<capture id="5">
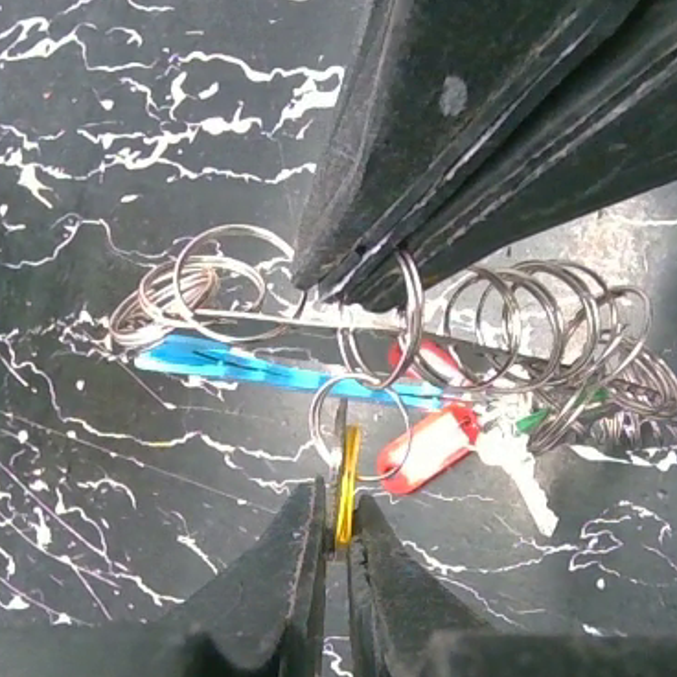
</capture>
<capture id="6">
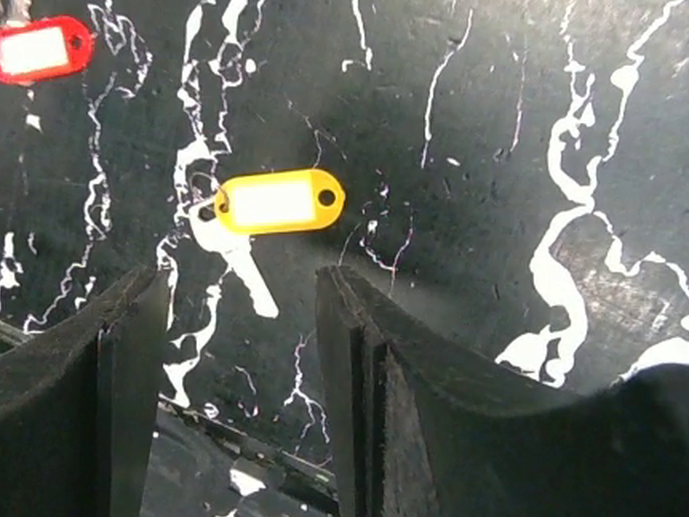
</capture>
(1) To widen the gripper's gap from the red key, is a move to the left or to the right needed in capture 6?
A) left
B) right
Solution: B
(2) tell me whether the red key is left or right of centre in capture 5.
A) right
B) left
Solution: A
